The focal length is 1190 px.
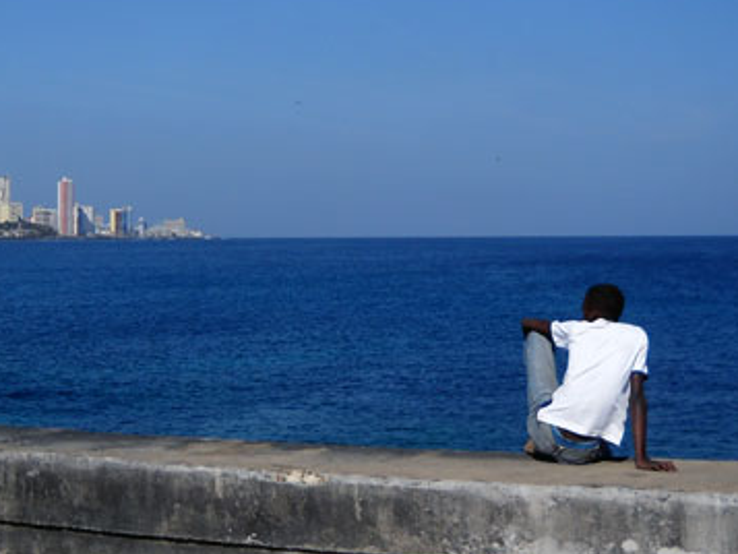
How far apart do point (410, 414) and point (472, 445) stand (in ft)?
12.5

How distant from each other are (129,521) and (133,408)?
84.2ft

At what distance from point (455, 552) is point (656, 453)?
69.3 ft

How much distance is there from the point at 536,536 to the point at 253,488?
999 millimetres

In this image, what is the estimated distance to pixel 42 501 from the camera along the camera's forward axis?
14.8 feet

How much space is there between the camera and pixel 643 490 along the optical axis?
4.05 meters

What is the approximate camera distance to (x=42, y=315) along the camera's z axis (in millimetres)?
57874

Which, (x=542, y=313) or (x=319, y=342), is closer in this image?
(x=319, y=342)

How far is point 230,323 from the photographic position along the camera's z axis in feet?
174

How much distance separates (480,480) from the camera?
4.19m

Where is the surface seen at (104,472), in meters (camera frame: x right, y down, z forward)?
(-0.99, 0.73, 4.45)

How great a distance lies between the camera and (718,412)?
29.9m

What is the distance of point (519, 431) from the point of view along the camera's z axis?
26.5 meters

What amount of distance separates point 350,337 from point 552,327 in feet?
137

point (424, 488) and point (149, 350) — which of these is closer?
point (424, 488)

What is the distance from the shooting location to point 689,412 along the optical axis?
29.8 meters

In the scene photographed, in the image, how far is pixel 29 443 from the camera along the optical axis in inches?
189

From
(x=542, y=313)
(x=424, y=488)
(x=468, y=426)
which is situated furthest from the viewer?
(x=542, y=313)

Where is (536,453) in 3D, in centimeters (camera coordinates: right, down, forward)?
(67, 71, 493)

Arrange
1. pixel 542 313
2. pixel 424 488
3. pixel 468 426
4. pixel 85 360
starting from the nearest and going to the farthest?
pixel 424 488, pixel 468 426, pixel 85 360, pixel 542 313

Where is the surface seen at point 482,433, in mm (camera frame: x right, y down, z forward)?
(2399, 3310, 25917)

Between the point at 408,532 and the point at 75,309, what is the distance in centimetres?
6001
